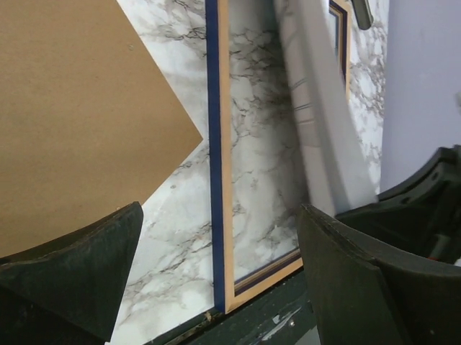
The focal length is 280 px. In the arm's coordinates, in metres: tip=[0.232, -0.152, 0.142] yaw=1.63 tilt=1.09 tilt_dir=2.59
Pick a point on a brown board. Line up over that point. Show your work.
Brown board: at (96, 129)
Spot straight below the gripper: (114, 192)
Gap right in the image ≈ -0.013 m
Gap up in the image ≈ 0.051 m
Image right, in the arm's axes = (cos(yaw), sin(yaw)) = (cos(1.63), sin(1.63)) = (-0.059, 0.998)
Image up, in the arm's axes = (-sin(yaw), cos(yaw)) = (-0.998, -0.059)
Move = gap right · image right + gap up · image up = -0.013 · (-0.059, 0.998) + 0.051 · (-0.998, -0.059) = (-0.050, -0.016) m
New position = tip + move = (0.232, -0.152) + (-0.050, -0.016) = (0.182, -0.168) m
Distance to move = √((-0.050)² + (-0.016)²) = 0.052 m
Already lined up (within 0.02 m)? 0.052 ≥ 0.02, so no
